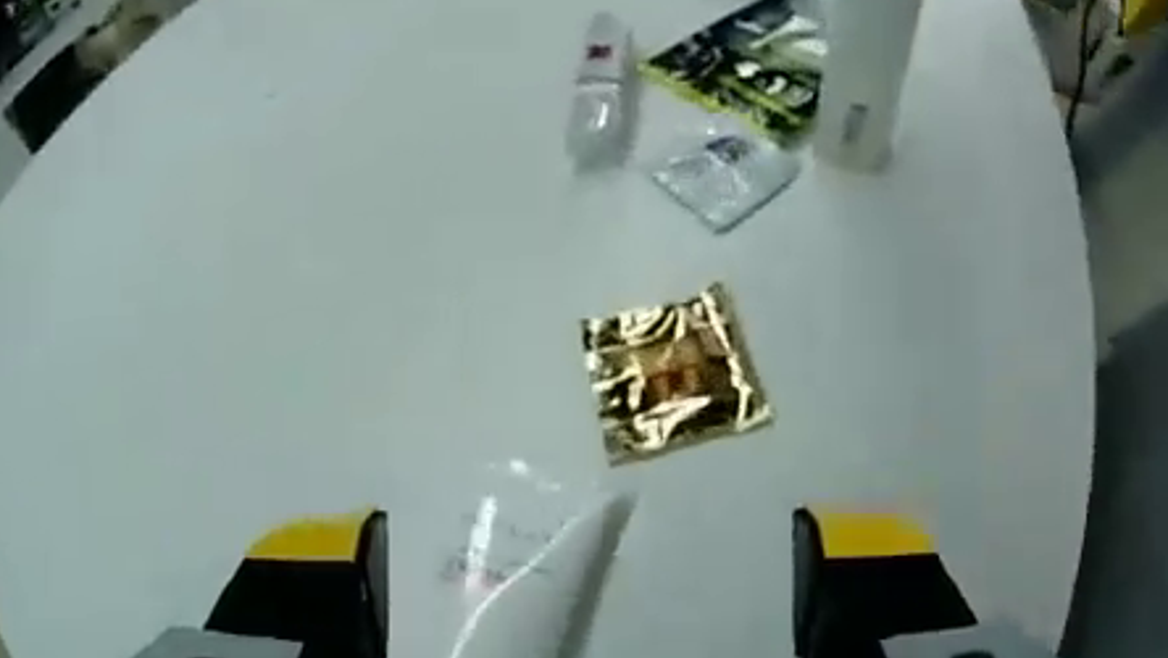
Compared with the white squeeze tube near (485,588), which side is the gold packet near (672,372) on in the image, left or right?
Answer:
Right.
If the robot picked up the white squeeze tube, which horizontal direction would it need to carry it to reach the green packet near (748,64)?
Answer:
Right.
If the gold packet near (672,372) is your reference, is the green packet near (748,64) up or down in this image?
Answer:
Up.
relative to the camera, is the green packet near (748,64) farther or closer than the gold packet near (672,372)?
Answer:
Farther.
